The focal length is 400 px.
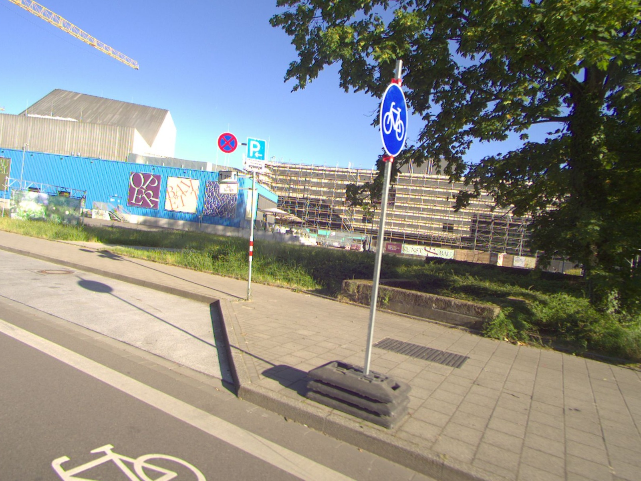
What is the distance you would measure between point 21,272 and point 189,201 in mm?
44348

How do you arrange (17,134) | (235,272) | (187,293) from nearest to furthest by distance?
(187,293) → (235,272) → (17,134)

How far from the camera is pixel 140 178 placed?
52829 mm

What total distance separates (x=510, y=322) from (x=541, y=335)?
33.8 inches

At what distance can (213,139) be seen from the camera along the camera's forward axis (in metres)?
7.99

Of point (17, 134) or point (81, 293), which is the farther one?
point (17, 134)

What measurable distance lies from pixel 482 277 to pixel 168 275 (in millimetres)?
9514

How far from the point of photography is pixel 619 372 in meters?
5.61

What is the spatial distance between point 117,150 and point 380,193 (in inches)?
3027

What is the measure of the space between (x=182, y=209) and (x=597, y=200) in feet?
166

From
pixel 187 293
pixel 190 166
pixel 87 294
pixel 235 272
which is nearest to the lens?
pixel 87 294

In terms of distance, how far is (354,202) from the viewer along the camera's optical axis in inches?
385

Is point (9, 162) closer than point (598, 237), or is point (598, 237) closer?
point (598, 237)

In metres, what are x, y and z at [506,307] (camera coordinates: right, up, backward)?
(3.55, -1.22, -7.53)

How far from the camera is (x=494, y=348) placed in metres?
6.25

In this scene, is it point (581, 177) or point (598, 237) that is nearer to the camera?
point (598, 237)

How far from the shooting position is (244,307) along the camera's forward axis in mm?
7587

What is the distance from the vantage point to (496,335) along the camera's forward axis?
6.84 metres

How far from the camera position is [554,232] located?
7.98 meters

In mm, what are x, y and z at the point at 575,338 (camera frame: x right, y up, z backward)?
(4523, -1667, -7018)

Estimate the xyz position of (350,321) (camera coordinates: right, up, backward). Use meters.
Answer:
(0.54, -1.40, -7.05)

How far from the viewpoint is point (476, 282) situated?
1138cm

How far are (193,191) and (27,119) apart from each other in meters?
47.9
